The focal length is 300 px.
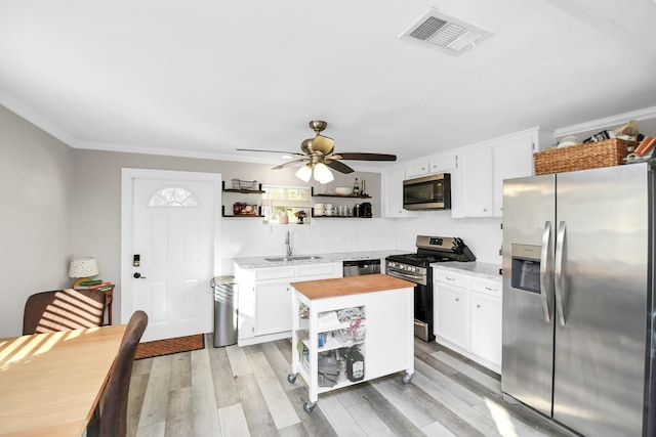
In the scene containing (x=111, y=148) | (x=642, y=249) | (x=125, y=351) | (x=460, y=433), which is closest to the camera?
(x=125, y=351)

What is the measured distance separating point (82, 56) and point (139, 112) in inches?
33.3

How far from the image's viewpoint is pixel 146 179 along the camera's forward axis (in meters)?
3.67

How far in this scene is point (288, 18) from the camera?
131 centimetres

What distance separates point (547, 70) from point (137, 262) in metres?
4.24

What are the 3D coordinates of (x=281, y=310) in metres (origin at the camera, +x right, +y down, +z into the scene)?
(-0.57, 1.12, 3.66)

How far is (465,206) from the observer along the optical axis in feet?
11.6

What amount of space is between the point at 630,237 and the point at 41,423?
293 cm

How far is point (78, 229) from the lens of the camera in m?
3.34

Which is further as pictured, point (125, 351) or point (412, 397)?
point (412, 397)

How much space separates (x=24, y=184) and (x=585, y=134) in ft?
15.7

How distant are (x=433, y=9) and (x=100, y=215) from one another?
384cm

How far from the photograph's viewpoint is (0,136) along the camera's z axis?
2104mm

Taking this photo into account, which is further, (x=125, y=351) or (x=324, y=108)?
(x=324, y=108)

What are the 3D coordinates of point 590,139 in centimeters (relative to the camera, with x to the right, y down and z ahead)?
(201, -60, 230)

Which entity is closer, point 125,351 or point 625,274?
point 125,351

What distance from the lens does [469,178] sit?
3482 mm

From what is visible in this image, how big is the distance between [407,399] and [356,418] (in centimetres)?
49

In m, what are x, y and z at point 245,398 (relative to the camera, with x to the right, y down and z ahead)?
(-0.68, 1.48, 2.47)

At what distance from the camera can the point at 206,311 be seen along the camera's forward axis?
12.8 feet

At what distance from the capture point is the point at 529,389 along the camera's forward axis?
2.28 meters

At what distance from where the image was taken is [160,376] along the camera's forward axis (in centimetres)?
281

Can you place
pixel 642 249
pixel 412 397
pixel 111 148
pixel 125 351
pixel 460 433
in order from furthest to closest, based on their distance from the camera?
pixel 111 148 → pixel 412 397 → pixel 460 433 → pixel 642 249 → pixel 125 351
